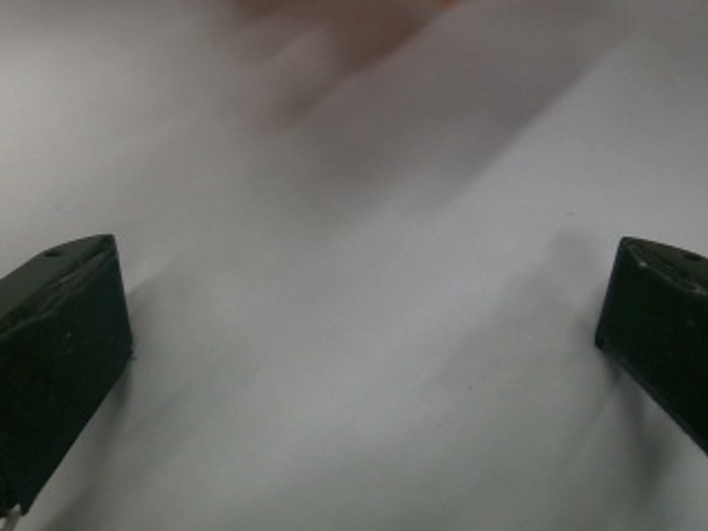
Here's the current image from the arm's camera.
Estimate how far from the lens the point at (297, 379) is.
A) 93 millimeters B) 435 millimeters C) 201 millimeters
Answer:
A) 93 millimeters
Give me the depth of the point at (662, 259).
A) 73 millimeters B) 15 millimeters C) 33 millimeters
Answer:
A) 73 millimeters
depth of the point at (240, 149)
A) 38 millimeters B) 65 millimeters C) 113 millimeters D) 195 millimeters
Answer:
C) 113 millimeters
